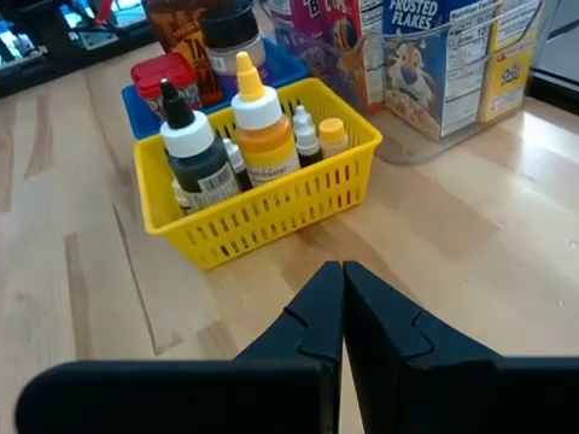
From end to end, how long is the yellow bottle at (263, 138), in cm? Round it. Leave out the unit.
7
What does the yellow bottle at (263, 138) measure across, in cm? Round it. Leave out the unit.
3
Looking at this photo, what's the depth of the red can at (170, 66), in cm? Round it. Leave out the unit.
32
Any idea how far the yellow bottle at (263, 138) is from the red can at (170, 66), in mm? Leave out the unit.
146
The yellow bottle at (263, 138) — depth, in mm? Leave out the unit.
226
